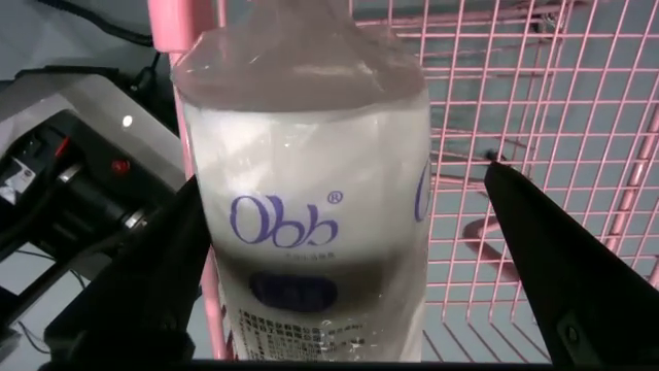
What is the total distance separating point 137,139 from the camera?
0.595m

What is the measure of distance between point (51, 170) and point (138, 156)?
18.8cm

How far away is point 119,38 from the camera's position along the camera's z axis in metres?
0.674

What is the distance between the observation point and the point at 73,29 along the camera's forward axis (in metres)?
0.676

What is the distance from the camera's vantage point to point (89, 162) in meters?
0.624

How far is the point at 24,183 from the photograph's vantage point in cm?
66.1

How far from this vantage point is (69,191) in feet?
2.171

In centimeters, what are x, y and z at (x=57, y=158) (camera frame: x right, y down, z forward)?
(-50.3, -4.7, 63.0)

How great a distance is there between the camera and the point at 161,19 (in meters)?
0.128

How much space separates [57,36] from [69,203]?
1.108 ft

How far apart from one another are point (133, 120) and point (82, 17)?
10.54 inches

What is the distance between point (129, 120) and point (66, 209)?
261 mm

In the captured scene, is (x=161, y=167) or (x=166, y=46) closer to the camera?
(x=166, y=46)

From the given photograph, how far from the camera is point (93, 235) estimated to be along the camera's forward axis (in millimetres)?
700

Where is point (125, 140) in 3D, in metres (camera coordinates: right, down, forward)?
(-0.357, -0.075, 0.597)

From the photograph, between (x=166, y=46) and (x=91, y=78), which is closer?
(x=166, y=46)
